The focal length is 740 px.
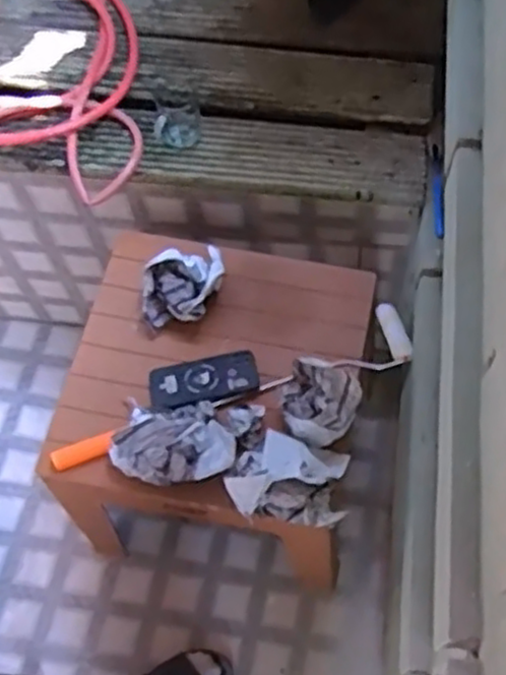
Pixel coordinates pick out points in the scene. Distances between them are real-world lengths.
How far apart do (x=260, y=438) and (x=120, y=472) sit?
0.215 m

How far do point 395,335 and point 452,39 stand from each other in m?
0.459

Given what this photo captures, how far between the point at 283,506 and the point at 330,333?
1.081 ft

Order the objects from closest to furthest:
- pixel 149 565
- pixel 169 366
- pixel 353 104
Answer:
pixel 169 366 < pixel 353 104 < pixel 149 565

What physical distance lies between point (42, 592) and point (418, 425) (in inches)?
34.62

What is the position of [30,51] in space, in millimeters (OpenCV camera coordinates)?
(-396, -516, 1485)

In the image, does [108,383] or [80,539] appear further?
[80,539]

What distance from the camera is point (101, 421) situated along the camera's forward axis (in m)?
1.215

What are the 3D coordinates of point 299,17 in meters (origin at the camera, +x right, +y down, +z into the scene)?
(0.094, -0.591, 1.454)

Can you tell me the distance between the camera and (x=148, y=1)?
153.4 centimetres

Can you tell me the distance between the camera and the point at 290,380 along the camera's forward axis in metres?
1.190

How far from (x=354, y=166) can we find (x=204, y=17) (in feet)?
1.440

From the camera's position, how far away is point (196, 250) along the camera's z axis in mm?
1304

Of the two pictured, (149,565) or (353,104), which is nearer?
(353,104)

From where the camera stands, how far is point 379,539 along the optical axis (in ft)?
5.070

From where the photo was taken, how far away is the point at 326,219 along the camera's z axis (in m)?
1.367

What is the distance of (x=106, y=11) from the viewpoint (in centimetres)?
153.5

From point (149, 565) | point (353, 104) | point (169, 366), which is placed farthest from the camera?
point (149, 565)

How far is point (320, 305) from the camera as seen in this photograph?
127.2cm

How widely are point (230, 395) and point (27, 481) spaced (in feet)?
2.177

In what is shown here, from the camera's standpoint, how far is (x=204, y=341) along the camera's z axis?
127.2 centimetres

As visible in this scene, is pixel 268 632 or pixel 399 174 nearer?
pixel 399 174

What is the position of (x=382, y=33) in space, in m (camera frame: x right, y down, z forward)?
(0.246, -0.558, 1.417)
